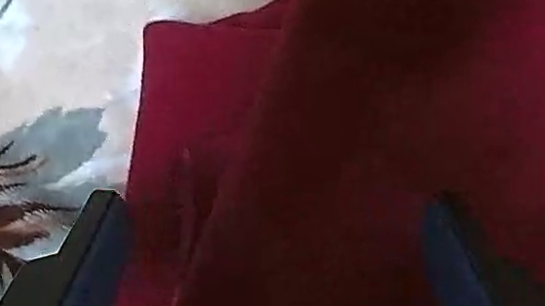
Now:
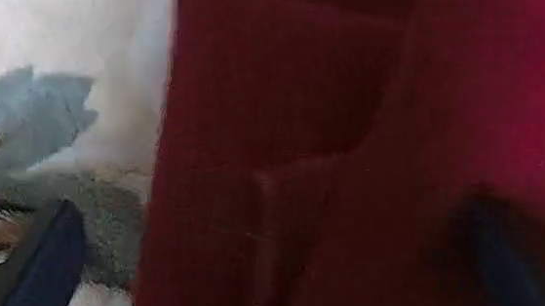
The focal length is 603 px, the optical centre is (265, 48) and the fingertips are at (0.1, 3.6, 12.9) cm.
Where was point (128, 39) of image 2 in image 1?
[127, 76]
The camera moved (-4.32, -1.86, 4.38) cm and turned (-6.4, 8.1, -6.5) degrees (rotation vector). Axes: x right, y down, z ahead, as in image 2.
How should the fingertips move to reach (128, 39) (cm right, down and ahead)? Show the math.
Match in image 1: (127, 76)
Lens distortion: small
Without the rotation = (127, 76) rotated by (6.4, -8.1, 6.5) degrees = (35, -13)
Shift in x = 35 − 128 = -93 px
Pixels from centre = 35 − 265 = -230 px
Depth = (focal length × move right − pixels from centre × move ahead) / shift = (603 × (-4.32) − (-230) × 4.38) / (-93) = (-2604.96 − (-1007.4)) / (-93) = -1597.56 / (-93) = 17.2 cm
Right of the camera = (x − centre x) × depth / focal length = (128 − 265) × 17.2 / 603 = -3.9 cm
Down from the camera = (y − centre y) × depth / focal length = (39 − 48) × 17.2 / 603 = -0.3 cm
Offset = (right, down, depth) − fingertips = (-3.9, -0.3, 17.2) − (0.1, 3.6, 12.9) = (-4.0, -3.9, 4.3) cm
If I closed now, would that point be between the fingertips? no
